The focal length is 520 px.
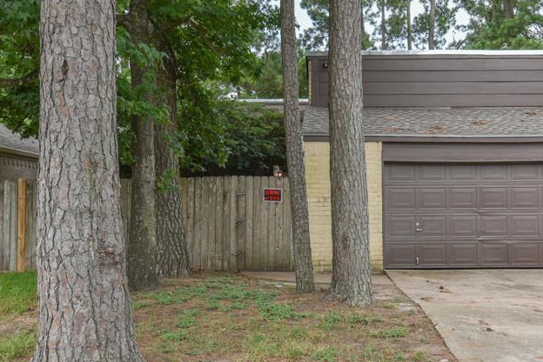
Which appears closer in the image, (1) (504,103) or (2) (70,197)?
(2) (70,197)

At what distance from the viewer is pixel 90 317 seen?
343 centimetres

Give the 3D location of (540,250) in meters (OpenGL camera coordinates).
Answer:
(5.12, -1.31, -9.39)

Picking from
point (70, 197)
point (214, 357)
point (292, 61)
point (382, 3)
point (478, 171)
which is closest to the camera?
point (70, 197)

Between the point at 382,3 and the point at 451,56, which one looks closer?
the point at 451,56

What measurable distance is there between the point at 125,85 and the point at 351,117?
2872 millimetres

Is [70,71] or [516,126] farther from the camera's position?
[516,126]

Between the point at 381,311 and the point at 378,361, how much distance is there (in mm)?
1819

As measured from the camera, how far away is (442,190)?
31.7ft

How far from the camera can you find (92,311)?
344 cm

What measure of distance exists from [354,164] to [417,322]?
76.4 inches

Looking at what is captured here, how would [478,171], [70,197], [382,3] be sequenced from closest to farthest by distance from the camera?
[70,197], [478,171], [382,3]

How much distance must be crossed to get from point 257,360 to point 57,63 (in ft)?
8.23

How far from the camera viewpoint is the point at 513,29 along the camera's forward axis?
859 inches

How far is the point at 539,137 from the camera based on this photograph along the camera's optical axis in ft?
30.1

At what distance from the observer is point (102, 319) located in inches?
136

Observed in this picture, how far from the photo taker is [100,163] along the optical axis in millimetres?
3550

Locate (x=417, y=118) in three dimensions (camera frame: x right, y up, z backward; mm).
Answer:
(2942, 1250, -10313)

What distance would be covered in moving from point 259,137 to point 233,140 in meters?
0.73

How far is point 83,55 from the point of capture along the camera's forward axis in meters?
3.59

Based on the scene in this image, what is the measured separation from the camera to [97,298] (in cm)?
346

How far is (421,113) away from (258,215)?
4024mm

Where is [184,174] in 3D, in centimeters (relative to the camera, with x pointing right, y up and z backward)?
(-190, 13, -1182)
